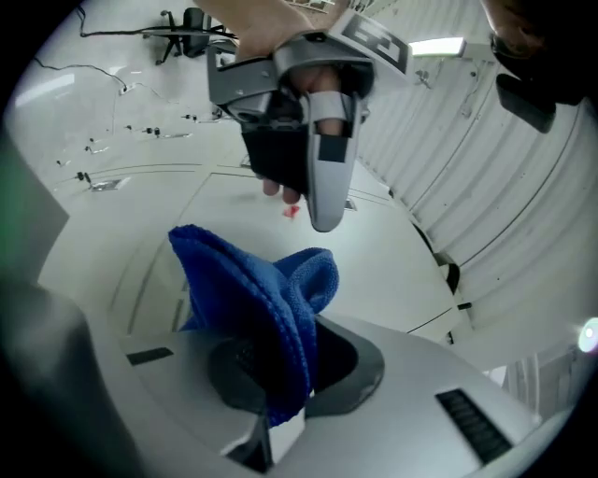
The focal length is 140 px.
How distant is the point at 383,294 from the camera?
0.490ft

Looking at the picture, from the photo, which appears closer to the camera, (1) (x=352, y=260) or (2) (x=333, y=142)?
(2) (x=333, y=142)

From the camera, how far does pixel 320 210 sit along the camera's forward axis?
10.7cm

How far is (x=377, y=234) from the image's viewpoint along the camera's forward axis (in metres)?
0.223

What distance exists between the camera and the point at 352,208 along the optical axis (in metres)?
0.254

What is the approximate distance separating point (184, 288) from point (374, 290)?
19.5 centimetres

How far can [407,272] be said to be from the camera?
0.186 metres

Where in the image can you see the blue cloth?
(252, 289)

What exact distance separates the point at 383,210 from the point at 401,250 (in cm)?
11.5

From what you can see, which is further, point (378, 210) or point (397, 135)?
point (397, 135)

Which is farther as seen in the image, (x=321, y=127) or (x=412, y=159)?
(x=412, y=159)

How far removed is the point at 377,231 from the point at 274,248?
0.599 feet

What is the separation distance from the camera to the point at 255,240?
0.500 feet

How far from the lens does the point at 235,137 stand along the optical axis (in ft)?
1.206

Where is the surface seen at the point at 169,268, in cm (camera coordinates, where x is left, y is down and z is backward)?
(12.4, 2.8, -10.5)

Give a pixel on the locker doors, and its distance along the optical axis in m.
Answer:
(374, 260), 0.181 m

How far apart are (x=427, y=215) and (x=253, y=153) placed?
1.568m

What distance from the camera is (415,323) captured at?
0.131m

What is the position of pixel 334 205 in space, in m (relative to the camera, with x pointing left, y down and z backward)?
(-0.027, -0.025, -0.104)
